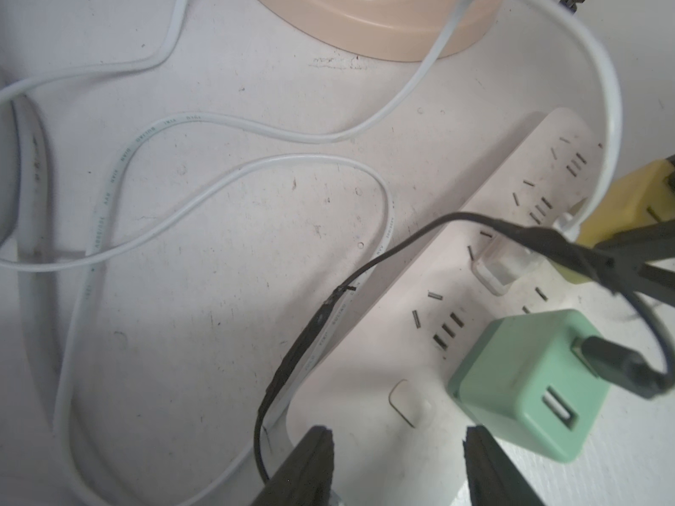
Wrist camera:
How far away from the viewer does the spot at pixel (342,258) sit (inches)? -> 6.3 inches.
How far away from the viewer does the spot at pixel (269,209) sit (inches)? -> 6.4 inches.
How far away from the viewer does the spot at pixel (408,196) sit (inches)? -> 6.8 inches.
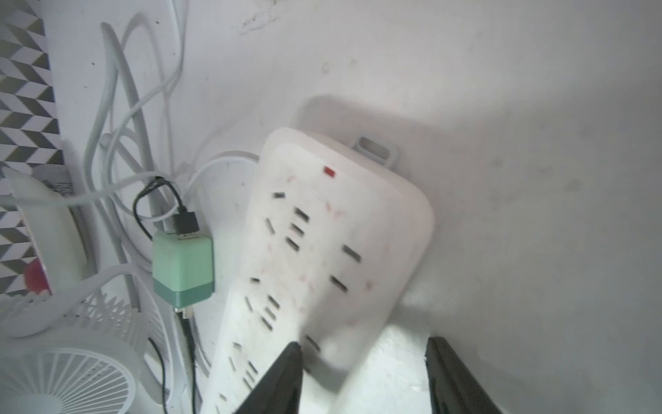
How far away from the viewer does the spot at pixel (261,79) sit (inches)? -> 4.9 inches.
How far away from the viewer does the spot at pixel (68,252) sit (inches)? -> 11.9 inches.
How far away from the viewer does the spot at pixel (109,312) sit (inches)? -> 7.5 inches.
